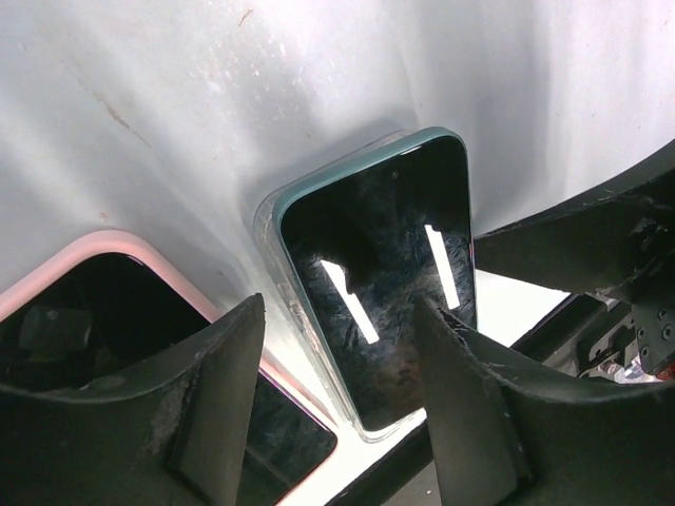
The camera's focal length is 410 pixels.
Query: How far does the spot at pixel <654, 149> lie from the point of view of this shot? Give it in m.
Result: Close to 0.248 metres.
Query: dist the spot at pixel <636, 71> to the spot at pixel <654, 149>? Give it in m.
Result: Just about 0.062 metres.
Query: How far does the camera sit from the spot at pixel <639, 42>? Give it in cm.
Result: The spot at pixel <639, 42> sits about 20.1 centimetres away.
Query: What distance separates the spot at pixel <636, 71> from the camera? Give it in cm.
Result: Close to 20.9 centimetres.
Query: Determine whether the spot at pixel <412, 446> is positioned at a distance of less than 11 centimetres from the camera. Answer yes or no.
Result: no
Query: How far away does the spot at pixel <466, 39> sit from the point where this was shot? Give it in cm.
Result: It's about 15.3 centimetres away.
